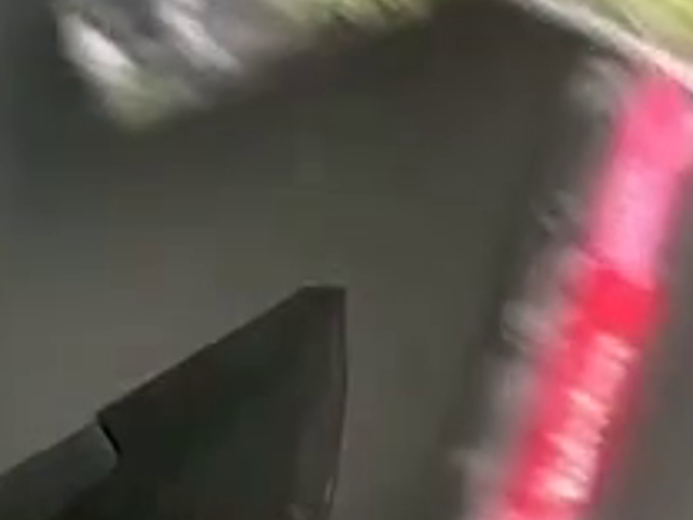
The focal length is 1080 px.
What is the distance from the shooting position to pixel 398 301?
6.67 inches

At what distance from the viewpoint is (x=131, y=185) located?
15.4 centimetres

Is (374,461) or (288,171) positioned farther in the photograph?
(374,461)

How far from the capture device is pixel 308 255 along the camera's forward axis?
0.163 metres

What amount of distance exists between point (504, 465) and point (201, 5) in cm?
9.1

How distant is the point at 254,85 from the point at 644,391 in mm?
87

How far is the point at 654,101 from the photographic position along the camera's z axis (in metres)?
0.162

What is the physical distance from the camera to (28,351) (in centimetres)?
16.0

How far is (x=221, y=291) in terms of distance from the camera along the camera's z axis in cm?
16.2

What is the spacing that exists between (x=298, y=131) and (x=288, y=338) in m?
0.068

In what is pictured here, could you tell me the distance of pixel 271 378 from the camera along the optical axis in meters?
0.085

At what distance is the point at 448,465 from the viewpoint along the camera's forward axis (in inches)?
7.16

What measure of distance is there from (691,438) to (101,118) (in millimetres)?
116

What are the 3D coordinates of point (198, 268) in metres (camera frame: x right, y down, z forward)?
(-0.021, 0.001, 0.160)

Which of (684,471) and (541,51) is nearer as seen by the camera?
(541,51)

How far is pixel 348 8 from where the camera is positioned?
15.0cm

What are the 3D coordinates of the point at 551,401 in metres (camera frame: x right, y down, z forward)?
(0.035, 0.024, 0.181)

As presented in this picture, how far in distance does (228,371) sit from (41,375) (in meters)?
0.084

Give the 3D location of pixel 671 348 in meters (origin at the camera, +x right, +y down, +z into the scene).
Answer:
(0.056, 0.015, 0.183)

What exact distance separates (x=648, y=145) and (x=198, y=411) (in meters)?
0.107
